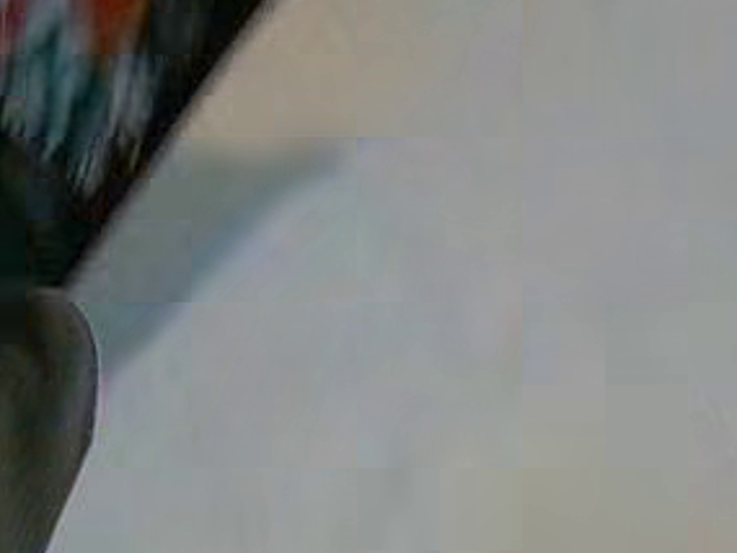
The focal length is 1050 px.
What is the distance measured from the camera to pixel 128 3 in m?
0.26

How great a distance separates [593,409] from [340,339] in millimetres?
67

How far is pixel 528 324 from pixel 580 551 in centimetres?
6.8

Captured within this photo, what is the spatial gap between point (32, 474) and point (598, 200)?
24.6 centimetres

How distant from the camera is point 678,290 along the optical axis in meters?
0.28

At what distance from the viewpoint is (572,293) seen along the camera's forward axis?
28.3 cm

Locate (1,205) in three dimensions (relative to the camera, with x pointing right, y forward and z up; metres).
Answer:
(-0.086, 0.241, 0.017)

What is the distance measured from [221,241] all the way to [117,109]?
59 millimetres

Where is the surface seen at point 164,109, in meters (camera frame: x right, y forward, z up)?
(-0.053, 0.267, 0.043)

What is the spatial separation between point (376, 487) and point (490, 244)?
0.09 meters

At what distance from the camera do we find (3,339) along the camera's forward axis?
3.34 inches

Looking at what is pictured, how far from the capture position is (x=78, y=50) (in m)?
0.25

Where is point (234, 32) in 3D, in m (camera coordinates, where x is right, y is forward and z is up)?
(-0.037, 0.278, 0.066)

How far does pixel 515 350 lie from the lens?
0.27 m

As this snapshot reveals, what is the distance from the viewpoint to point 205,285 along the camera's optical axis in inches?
11.48

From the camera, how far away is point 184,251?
301 mm

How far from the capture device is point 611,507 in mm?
233

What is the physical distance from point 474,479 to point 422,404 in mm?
25
